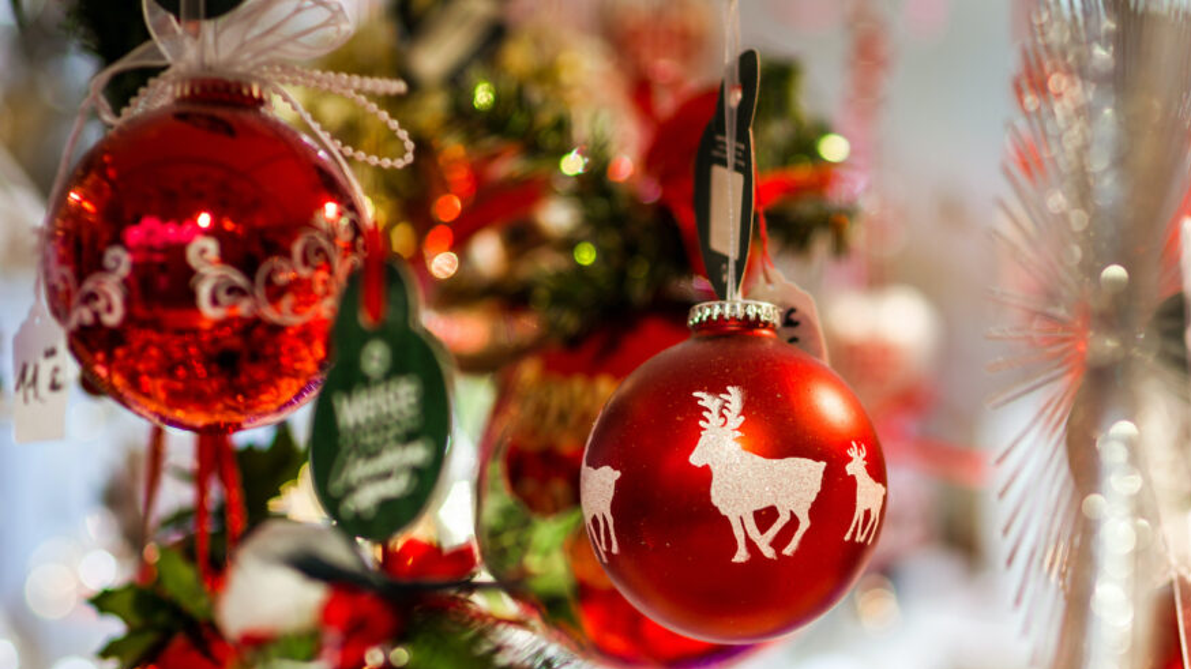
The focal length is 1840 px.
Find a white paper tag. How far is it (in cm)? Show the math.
Position in the image: (40, 378)
Edge pixels: (38, 440), (40, 303)
Apparent size = √((40 − 38)² + (440 − 303)²) = 137 px
Actual size ≈ 3.7 cm
Depth = focal length × actual size / apparent size = 1840 × 3.7 / 137 = 49.7 cm
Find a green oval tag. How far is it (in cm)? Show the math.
Position in the image: (380, 414)
Edge pixels: (374, 540), (390, 262)
Apparent size = √((390 − 374)² + (540 − 262)²) = 278 px
Actual size ≈ 6.9 cm
Depth = focal length × actual size / apparent size = 1840 × 6.9 / 278 = 45.7 cm
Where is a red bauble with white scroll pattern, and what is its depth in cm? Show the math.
Position in the image: (203, 262)
Edge pixels: (187, 428), (215, 81)
Apparent size = √((215 − 187)² + (428 − 81)²) = 348 px
Actual size ≈ 8.5 cm
Depth = focal length × actual size / apparent size = 1840 × 8.5 / 348 = 44.9 cm
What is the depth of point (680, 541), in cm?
41.9
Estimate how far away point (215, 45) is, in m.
0.48
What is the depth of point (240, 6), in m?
0.48
